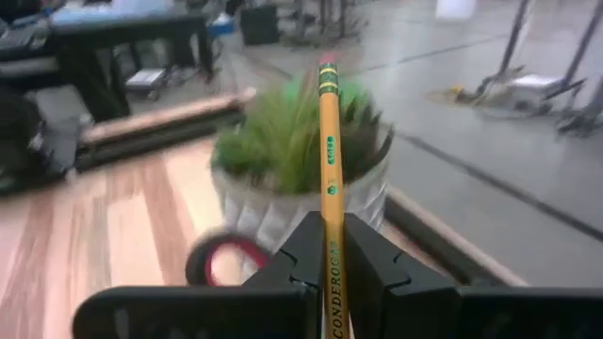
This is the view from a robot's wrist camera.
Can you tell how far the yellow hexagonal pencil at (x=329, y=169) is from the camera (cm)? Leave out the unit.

10.7

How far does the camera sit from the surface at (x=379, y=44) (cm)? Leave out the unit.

421.5

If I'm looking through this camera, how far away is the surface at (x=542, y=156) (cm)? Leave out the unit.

187.6

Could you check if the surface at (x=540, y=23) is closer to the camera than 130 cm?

no

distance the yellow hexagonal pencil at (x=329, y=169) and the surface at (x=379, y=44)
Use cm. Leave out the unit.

458.7

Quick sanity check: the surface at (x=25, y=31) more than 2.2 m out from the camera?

no

